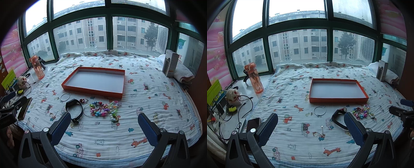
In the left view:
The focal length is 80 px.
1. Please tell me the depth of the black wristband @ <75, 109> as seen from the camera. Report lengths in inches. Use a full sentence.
The camera sees the black wristband @ <75, 109> at a depth of 11.5 inches.
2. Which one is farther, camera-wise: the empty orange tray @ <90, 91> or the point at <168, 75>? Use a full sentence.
Checking the empty orange tray @ <90, 91> against the point at <168, 75>, the farther from the camera turns out to be the point at <168, 75>.
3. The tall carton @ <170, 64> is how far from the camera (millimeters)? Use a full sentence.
Along the camera's viewing axis, the tall carton @ <170, 64> is 362 millimeters out.
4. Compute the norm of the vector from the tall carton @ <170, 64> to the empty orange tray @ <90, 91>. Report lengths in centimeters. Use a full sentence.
Going straight from the tall carton @ <170, 64> to the empty orange tray @ <90, 91> covers 51.4 centimeters.
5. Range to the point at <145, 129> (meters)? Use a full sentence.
Relative to the camera, the point at <145, 129> sits at a depth of 0.079 meters.
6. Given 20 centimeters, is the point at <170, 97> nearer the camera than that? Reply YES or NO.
NO
